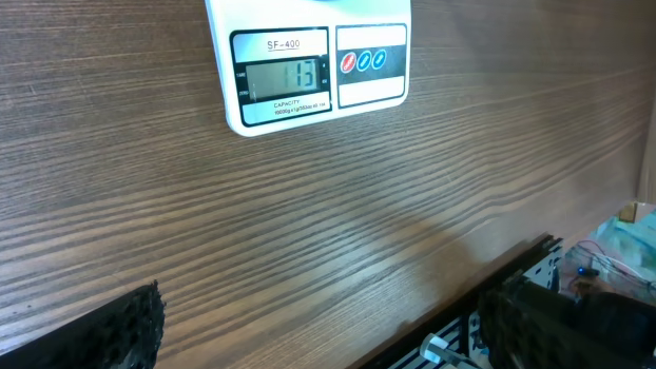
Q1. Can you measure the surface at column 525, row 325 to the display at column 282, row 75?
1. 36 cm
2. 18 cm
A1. 2

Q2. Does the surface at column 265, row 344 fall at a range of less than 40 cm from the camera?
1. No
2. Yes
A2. 2

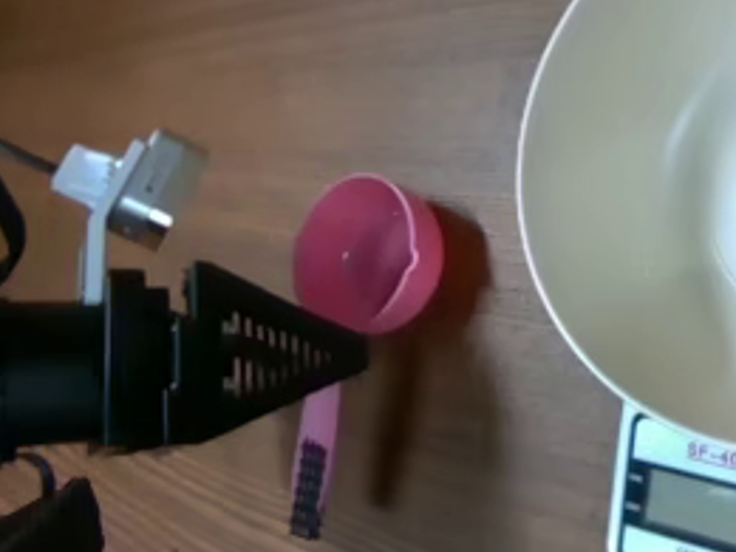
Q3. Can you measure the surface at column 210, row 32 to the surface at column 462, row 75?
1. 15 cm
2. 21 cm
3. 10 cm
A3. 2

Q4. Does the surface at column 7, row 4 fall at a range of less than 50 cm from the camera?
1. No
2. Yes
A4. 1

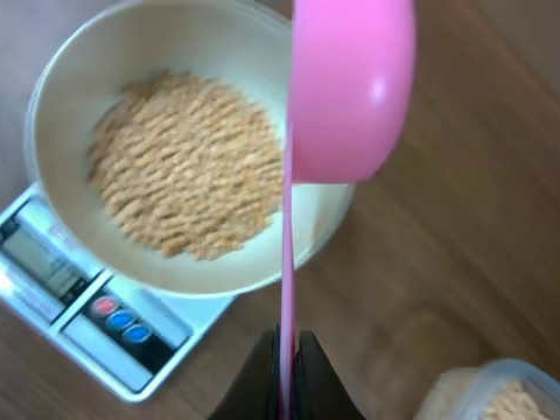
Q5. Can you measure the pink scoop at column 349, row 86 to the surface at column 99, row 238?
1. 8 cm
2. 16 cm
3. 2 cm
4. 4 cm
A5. 2

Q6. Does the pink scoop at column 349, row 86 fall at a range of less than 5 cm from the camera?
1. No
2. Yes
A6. 1

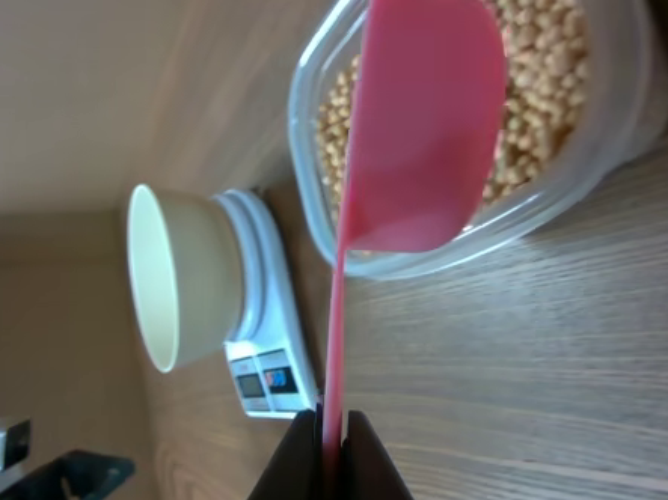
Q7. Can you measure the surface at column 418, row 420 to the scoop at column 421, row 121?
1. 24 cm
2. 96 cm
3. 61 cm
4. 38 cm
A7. 1

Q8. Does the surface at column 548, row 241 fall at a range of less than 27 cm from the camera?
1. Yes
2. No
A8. 1

